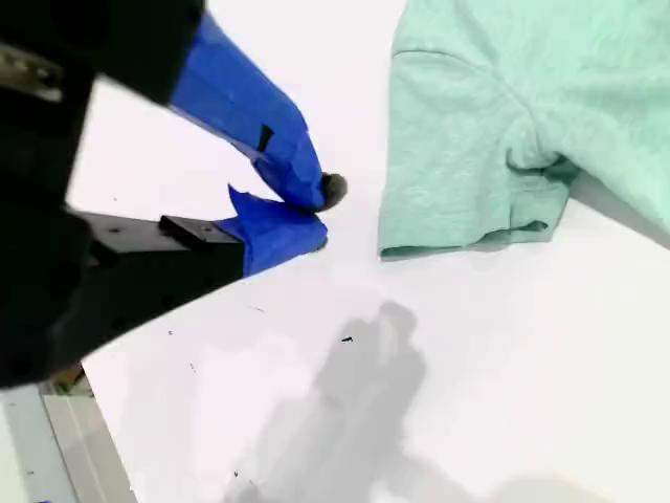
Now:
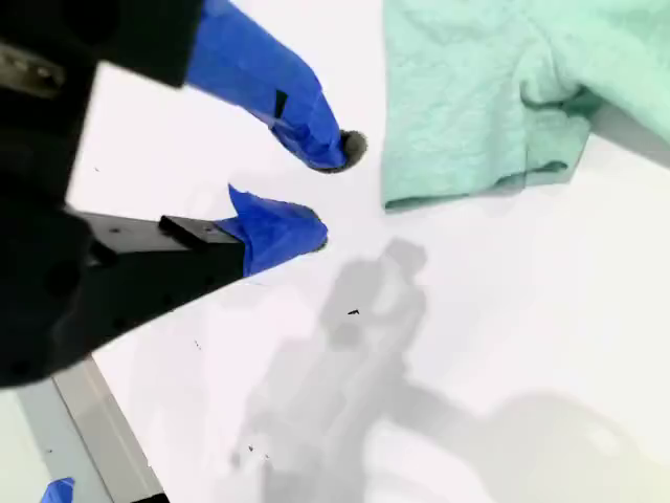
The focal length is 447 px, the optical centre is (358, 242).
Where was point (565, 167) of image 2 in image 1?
[546, 227]
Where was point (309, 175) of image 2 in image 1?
hidden
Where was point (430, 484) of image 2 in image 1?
out of view
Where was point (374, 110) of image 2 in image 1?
[379, 164]
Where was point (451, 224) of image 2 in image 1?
[441, 274]
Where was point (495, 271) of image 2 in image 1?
[479, 321]
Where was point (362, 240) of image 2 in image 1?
[358, 282]
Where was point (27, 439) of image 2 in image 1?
[10, 459]
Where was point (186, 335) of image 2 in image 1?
[181, 364]
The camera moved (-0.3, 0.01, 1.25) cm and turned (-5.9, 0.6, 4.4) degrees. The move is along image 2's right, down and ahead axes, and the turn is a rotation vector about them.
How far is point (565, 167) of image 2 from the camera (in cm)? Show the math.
In image 1: (546, 227)
Lens distortion: small
Corrected for the turn = (546, 227) rotated by (5.9, -0.6, -4.4) degrees = (539, 166)
Parallax in x = 539 - 565 = -26 px
Pixels from centre = 539 - 358 = 181 px
Depth = (focal length * move right - pixels from centre * move ahead) / parallax = (447 * (-0.3) - 181 * 1.25) / (-26) = (-134.1 - 226.25) / (-26) = -360.35 / (-26) = 13.9 cm
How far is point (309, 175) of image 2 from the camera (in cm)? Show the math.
In image 1: hidden, so can't triangulate
Estimated depth: about 21.6 cm
